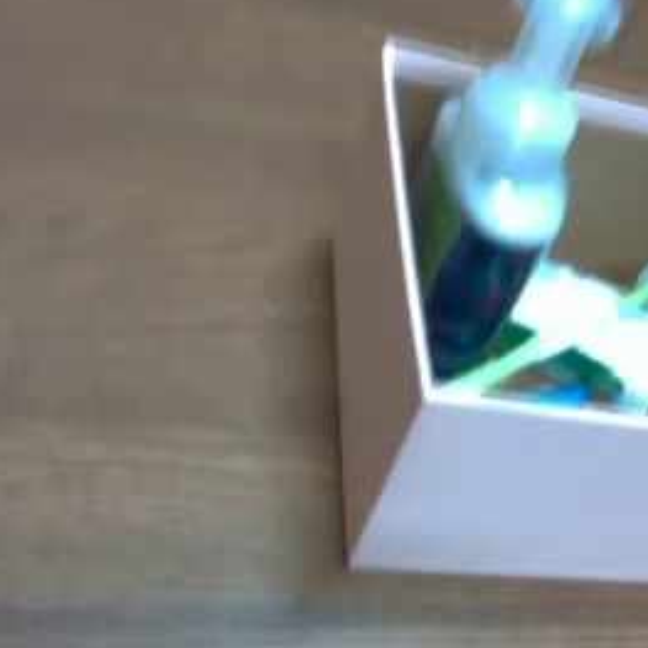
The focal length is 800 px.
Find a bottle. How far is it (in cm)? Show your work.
Position in the image: (489, 203)
Edges: (429, 153), (564, 191)
Size in pixels = √((564 − 429)² + (191 − 153)²) = 140 px
Physical size ≈ 5.3 cm
Depth = focal length × physical size ÷ size in pixels = 800 × 5.3 ÷ 140 = 30.3 cm
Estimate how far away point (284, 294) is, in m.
0.370
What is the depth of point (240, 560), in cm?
28.3
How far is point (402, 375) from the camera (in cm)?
24.3
